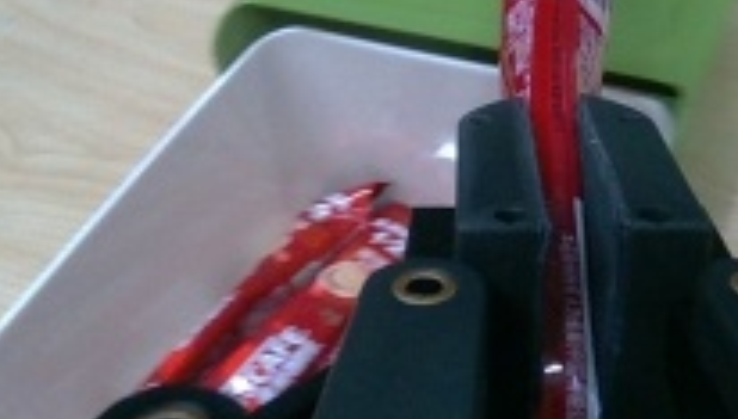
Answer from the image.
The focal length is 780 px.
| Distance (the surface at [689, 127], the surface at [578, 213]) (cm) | 9 |
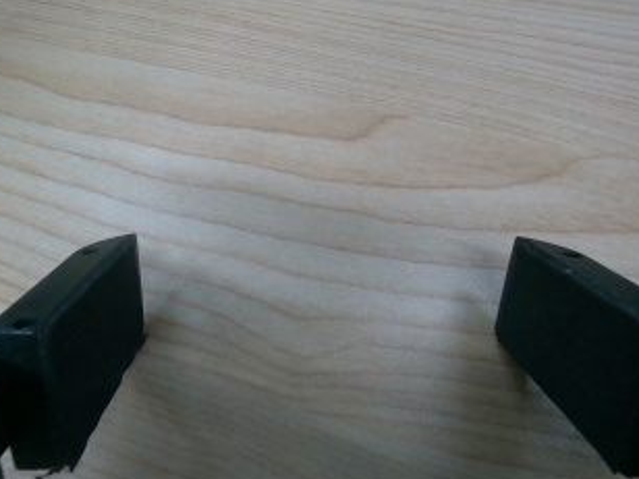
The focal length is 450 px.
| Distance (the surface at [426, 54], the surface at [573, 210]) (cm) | 6 |
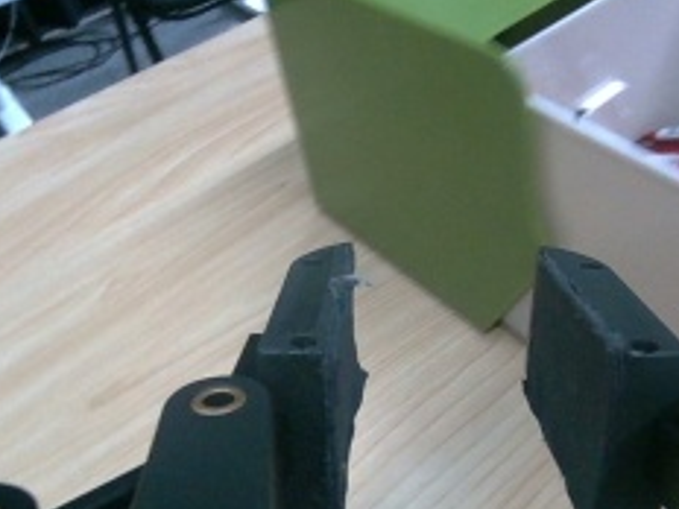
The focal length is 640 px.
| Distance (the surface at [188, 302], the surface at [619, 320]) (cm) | 25 |
